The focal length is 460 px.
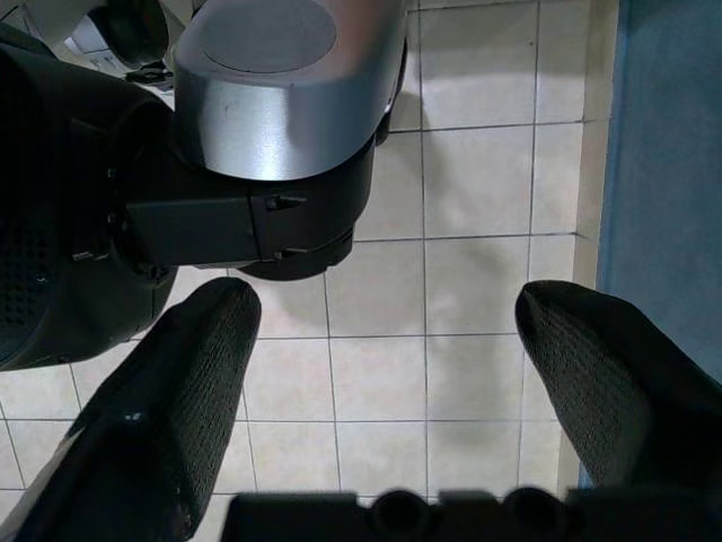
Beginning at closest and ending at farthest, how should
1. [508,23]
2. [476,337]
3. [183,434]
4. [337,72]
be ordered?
[183,434] → [337,72] → [508,23] → [476,337]

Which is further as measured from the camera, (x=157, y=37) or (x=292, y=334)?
(x=292, y=334)

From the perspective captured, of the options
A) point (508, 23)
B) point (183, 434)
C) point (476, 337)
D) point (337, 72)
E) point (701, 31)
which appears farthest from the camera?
point (476, 337)

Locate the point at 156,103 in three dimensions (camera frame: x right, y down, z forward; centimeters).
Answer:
(-8.7, -6.9, 19.3)

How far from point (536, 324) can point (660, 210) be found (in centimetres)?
61.4

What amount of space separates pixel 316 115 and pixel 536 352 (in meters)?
0.11

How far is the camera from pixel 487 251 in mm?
825

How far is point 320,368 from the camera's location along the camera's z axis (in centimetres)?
92.8

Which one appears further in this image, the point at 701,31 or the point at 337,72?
the point at 701,31

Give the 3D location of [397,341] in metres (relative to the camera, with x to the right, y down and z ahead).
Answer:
(0.069, 0.147, 0.896)

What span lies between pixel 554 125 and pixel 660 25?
20.6 centimetres

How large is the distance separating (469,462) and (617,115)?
71.8 centimetres

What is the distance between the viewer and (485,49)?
2.372 feet

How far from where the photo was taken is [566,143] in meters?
0.76

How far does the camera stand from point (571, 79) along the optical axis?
733 millimetres

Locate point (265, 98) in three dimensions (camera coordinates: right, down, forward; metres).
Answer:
(-0.033, -0.057, 0.157)

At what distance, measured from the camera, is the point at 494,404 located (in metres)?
0.92

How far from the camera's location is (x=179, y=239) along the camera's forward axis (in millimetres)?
180

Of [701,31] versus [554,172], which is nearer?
[701,31]

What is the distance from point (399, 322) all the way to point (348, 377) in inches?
6.46

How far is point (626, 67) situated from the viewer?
639mm

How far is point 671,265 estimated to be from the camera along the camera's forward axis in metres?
0.58

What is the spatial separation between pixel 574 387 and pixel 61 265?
15.2 cm
